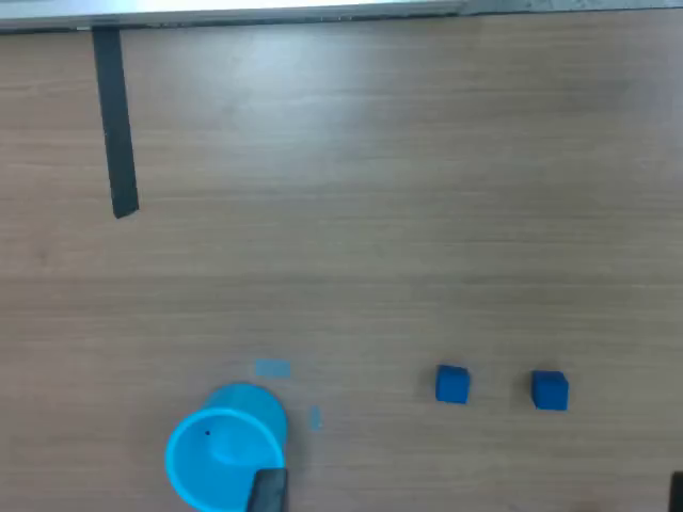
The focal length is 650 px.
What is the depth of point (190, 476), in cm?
57.2
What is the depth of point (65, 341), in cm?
60.9
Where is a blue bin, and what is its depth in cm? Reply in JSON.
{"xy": [224, 449], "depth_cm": 61.7}
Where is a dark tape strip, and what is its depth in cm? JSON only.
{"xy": [114, 124], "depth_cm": 56.1}
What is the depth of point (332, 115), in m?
0.546
